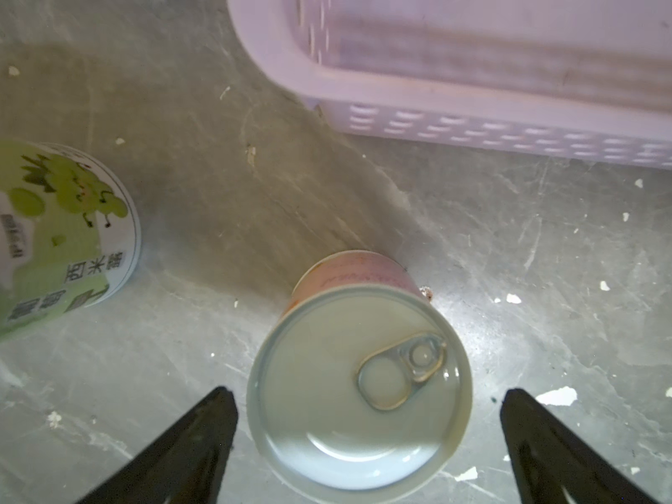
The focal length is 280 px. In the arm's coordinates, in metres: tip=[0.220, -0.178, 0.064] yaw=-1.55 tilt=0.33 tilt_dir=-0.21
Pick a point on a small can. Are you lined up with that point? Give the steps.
Small can: at (360, 384)
Going straight down, the gripper lands at: (363, 398)
Error right in the image: about -0.001 m
Error up in the image: about 0.006 m
Image right, in the arm's axes = (cos(yaw), sin(yaw)) = (cos(-1.55), sin(-1.55)) = (0.021, -1.000)
Image up, in the arm's axes = (-sin(yaw), cos(yaw)) = (1.000, 0.021)
Move = error right * image right + error up * image up = -0.001 * (0.021, -1.000) + 0.006 * (1.000, 0.021) = (0.006, 0.001) m
Goal = tip + move = (0.220, -0.178) + (0.006, 0.001) = (0.226, -0.177) m
Distance to move = sqrt(0.006^2 + 0.001^2) = 0.006 m
Lined up (within 0.02 m)? 0.006 < 0.02, so yes
